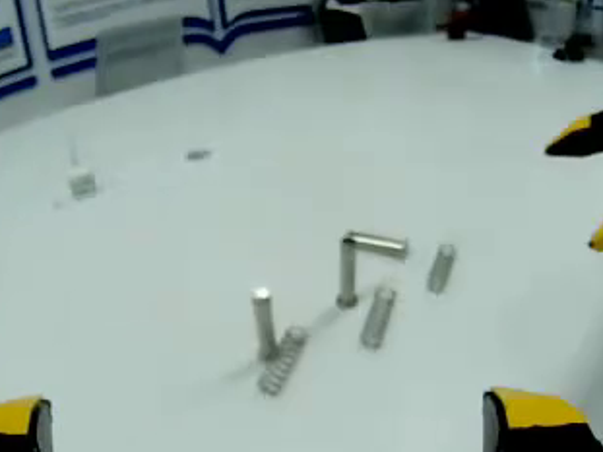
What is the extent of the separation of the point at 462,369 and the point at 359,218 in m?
0.20

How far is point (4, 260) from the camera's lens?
37.4 cm

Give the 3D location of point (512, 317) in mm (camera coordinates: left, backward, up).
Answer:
(-166, -287, -72)

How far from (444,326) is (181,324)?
200 mm

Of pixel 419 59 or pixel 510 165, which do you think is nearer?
pixel 510 165

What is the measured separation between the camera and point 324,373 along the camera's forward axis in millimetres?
261

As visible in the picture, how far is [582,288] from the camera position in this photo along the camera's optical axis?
0.30 meters

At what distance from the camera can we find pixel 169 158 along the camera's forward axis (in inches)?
22.52

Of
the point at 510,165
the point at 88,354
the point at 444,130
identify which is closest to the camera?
the point at 88,354

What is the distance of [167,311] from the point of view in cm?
31.5

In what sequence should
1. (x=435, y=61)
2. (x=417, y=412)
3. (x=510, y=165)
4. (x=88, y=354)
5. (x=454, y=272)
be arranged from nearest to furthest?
(x=417, y=412) < (x=88, y=354) < (x=454, y=272) < (x=510, y=165) < (x=435, y=61)

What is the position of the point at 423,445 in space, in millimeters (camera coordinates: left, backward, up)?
(-74, -210, -128)

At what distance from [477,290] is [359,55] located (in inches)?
40.12

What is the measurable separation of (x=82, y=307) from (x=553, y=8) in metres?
2.36

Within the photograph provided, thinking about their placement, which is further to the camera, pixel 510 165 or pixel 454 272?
pixel 510 165

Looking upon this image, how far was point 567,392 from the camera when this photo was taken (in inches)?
8.72

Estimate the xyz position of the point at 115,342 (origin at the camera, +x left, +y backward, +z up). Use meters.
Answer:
(0.142, -0.286, -0.092)

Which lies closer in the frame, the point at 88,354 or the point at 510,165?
the point at 88,354

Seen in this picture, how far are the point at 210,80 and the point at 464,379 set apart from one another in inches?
37.22

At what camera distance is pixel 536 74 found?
0.97 m

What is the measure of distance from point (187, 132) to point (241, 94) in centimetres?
23.3

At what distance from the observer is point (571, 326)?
26.9 centimetres

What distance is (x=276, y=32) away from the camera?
2.41 meters
